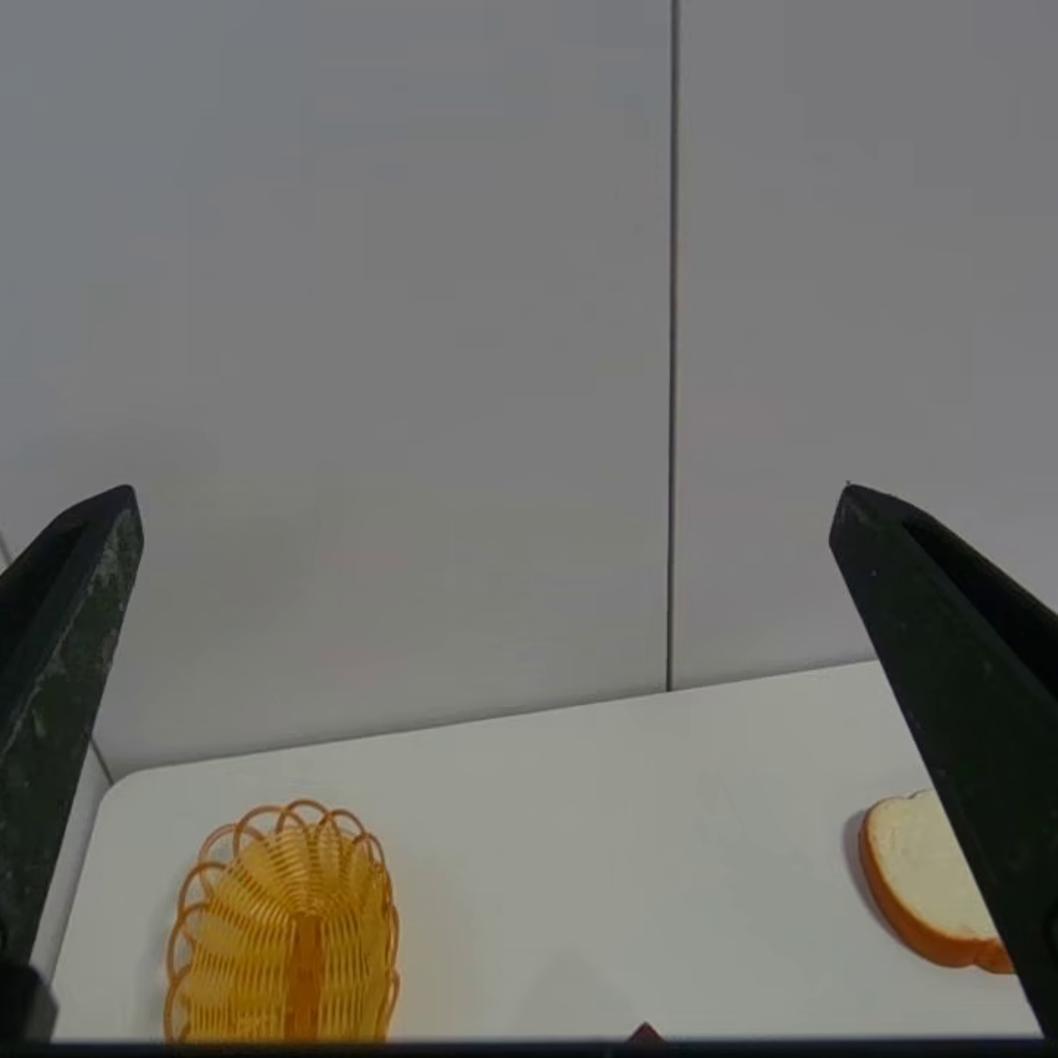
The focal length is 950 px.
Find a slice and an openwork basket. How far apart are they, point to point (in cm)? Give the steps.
Slice: at (927, 898), depth ≈ 47.3 cm
Openwork basket: at (281, 942), depth ≈ 51.9 cm
Difference in the image plane ≈ 33.4 cm
Depth difference = 51.9 - 47.3 = 4.6 cm
Total distance = √(difference in the image plane² + depth difference²) = √(33.4² + 4.6²) = 33.7 cm
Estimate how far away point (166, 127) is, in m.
0.436
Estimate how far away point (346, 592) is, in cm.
60.0
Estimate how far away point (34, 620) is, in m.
0.095
